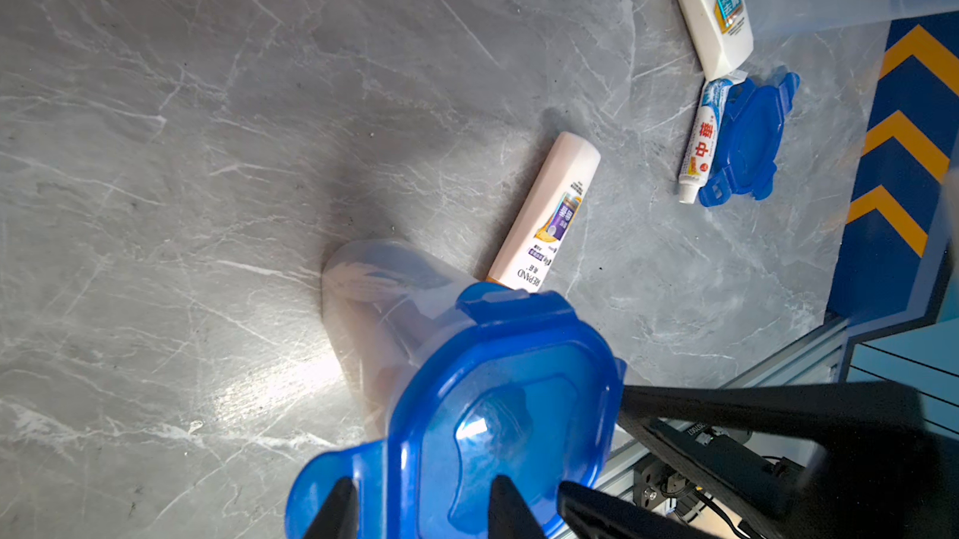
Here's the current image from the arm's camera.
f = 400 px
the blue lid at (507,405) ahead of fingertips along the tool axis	3 cm
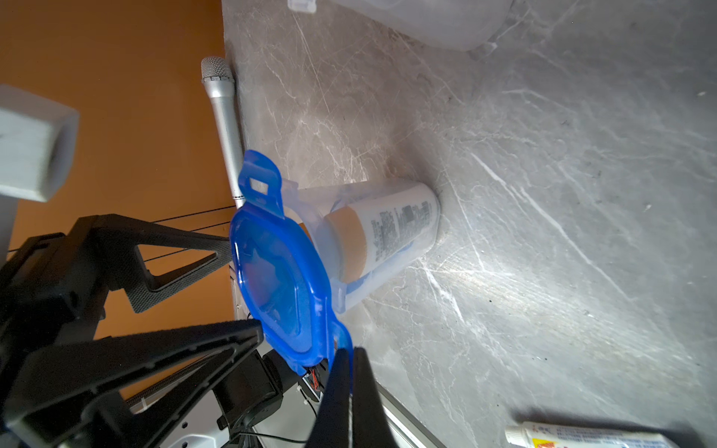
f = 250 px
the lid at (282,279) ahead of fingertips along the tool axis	4 cm
